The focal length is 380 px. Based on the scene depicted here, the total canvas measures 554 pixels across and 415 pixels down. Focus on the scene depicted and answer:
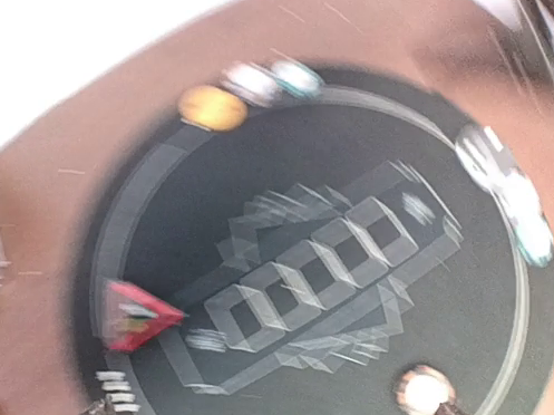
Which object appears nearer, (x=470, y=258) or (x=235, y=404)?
(x=235, y=404)

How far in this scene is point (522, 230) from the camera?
0.319 meters

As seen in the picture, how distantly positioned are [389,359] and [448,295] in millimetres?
79

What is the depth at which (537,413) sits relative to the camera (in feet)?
0.820

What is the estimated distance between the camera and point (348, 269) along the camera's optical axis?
32.1cm

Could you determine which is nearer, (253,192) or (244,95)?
(253,192)

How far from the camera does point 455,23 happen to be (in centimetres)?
45.1

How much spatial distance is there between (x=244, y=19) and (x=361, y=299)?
0.392 metres

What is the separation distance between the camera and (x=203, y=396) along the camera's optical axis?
0.283m

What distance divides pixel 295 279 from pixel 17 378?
1.010ft

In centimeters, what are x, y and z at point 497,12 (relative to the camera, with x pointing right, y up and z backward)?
(34.1, 30.7, -46.4)

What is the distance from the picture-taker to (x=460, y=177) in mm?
350

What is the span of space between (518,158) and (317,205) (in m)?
0.238

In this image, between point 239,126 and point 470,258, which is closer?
point 470,258

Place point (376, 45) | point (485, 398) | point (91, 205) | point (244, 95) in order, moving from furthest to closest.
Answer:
point (376, 45)
point (244, 95)
point (91, 205)
point (485, 398)

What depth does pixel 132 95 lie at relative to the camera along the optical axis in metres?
0.432

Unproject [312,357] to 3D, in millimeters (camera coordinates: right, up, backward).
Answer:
(30, -123, -292)

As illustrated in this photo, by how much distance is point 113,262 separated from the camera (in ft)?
1.113

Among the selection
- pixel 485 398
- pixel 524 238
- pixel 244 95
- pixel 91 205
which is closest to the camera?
pixel 485 398

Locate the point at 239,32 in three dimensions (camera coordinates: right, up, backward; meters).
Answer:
(-0.049, 0.232, -0.462)

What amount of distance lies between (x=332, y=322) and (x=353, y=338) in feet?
0.074

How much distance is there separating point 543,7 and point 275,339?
0.954ft

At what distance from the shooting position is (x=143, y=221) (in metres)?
0.356
